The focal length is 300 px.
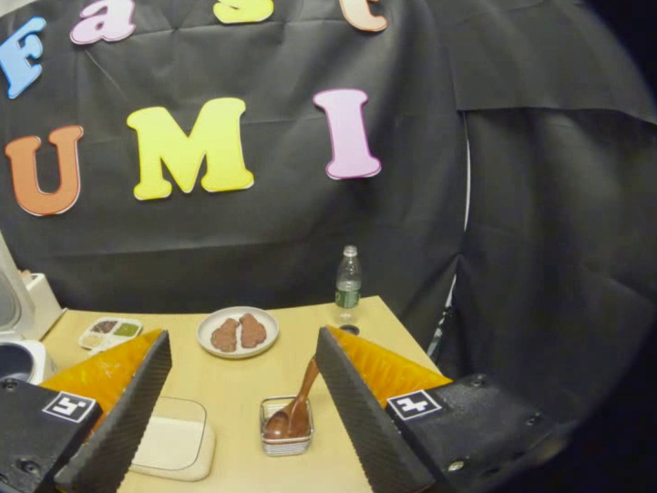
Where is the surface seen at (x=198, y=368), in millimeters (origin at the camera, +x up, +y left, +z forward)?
(-315, 262, 549)

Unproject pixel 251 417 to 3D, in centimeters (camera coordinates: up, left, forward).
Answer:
(-35.8, 11.0, 43.9)

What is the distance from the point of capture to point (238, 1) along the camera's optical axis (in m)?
0.637

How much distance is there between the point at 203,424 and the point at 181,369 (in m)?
0.191

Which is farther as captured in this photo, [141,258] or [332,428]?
[141,258]

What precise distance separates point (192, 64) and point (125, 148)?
37.1 centimetres

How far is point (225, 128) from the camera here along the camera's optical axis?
75.8 centimetres

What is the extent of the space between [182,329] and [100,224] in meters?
0.444

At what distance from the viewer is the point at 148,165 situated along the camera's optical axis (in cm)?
70.2

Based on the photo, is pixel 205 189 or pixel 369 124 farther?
pixel 369 124

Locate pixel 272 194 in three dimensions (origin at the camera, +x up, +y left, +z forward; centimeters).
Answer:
(17.3, 16.0, 83.9)

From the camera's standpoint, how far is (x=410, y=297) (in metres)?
1.074

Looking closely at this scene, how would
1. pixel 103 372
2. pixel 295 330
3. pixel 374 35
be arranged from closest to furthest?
pixel 103 372, pixel 295 330, pixel 374 35

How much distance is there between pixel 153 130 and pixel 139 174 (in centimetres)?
15.8

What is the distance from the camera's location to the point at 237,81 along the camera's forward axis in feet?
2.402

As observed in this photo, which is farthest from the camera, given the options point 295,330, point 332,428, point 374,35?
point 374,35

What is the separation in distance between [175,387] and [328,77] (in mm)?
1061

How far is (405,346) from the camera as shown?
648 mm

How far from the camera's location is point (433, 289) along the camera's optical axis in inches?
43.21

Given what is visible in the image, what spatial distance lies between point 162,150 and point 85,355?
69.6cm

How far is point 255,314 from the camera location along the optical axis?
75.4cm

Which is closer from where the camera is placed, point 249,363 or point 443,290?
point 249,363

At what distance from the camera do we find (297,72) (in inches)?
30.73
